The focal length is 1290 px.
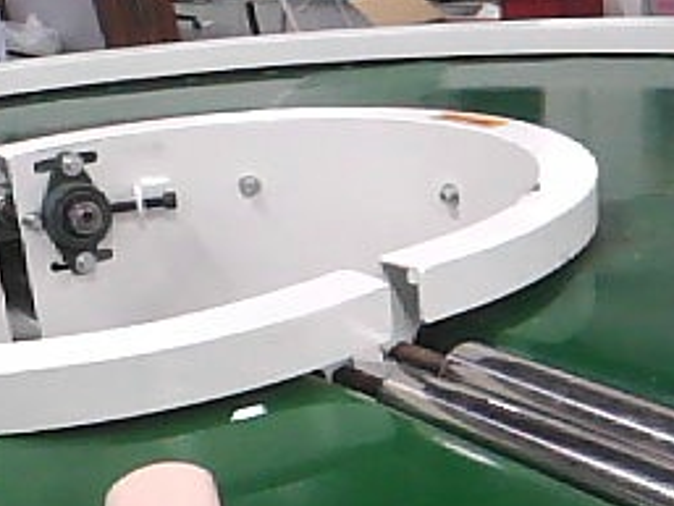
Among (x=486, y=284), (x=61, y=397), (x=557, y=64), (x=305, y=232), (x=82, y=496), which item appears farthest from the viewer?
(x=557, y=64)

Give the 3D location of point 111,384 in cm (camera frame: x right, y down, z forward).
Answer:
(-10.6, 6.2, 60.9)

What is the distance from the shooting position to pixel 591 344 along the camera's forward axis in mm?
683

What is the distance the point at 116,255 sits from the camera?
1153 mm

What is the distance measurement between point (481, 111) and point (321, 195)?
270mm

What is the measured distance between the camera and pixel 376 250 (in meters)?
1.119

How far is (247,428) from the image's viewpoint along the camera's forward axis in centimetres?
60.6

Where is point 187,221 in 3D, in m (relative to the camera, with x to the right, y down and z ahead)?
(-0.133, -0.028, 1.160)

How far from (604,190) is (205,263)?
1.223 ft

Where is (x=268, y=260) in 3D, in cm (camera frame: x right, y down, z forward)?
(-6.1, 0.7, 115.8)

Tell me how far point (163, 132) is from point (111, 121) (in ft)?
1.062

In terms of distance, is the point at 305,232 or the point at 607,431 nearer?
the point at 607,431

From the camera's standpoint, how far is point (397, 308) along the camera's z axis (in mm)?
688

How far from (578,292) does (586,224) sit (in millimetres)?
54

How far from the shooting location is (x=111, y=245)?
114.9 centimetres

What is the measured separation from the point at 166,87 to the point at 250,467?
45.16 inches

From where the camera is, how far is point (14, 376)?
0.603 m

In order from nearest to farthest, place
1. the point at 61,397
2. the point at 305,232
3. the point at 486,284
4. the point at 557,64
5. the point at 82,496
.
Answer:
the point at 82,496 < the point at 61,397 < the point at 486,284 < the point at 305,232 < the point at 557,64

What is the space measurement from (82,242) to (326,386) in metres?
0.536

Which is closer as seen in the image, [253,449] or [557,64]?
[253,449]

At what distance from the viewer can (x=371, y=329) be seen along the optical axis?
66.4 centimetres

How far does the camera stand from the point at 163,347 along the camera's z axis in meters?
0.615
